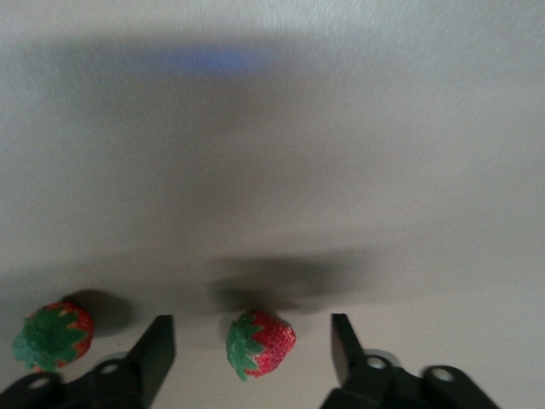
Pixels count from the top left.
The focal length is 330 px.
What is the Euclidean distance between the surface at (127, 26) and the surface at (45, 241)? around 4.1 in
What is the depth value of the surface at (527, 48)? around 5.0 in
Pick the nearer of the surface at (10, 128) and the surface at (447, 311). the surface at (10, 128)
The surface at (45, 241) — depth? around 6.1 in
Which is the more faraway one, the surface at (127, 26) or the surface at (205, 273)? the surface at (205, 273)
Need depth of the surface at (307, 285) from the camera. around 6.8 in
